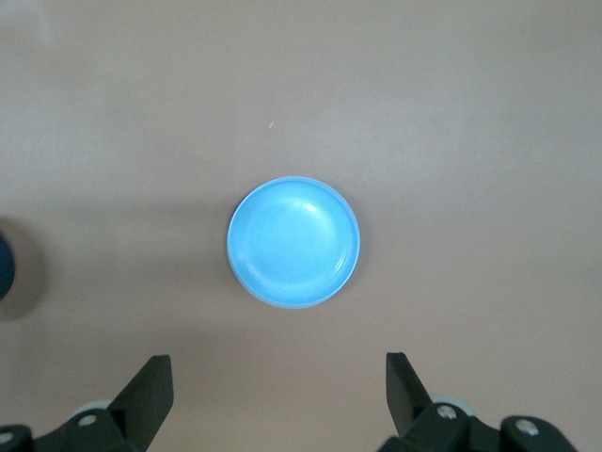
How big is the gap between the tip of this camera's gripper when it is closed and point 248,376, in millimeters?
480

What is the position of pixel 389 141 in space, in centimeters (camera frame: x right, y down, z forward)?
(12.8, -12.7, 53.8)

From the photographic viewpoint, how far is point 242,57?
1.720ft

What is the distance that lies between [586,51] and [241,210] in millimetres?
543

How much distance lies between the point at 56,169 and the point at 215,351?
378 millimetres

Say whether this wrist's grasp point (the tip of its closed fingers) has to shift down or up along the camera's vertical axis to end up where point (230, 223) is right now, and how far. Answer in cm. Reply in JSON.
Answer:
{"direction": "up", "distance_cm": 6.5}

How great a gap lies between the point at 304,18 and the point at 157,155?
0.29 meters

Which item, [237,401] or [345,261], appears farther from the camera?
[237,401]

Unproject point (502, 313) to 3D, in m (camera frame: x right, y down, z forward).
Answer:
(0.318, 0.136, 0.576)

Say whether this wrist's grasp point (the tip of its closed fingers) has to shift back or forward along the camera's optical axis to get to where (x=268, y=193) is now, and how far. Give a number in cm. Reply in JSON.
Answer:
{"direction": "forward", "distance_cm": 37.8}

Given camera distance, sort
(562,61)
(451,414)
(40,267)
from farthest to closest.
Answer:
(40,267), (562,61), (451,414)

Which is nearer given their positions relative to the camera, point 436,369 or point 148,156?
point 148,156

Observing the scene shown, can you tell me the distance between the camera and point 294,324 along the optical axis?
1.918ft

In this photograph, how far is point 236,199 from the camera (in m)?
0.56

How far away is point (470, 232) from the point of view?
55.7cm

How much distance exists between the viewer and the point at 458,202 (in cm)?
55.0

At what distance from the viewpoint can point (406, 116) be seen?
532mm

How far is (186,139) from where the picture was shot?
544 mm

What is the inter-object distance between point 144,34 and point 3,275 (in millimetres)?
428

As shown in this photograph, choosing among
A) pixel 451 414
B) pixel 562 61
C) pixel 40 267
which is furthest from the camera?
pixel 40 267

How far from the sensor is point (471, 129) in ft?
1.75

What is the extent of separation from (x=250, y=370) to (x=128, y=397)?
0.52 meters

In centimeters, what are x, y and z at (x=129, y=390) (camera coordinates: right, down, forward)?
(-5.7, 5.4, 11.9)

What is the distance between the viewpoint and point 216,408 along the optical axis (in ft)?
2.00

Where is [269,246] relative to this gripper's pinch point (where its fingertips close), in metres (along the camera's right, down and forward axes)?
(-0.041, -0.031, 0.393)

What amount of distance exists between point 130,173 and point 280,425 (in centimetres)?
47.7

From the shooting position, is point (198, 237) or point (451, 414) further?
point (198, 237)
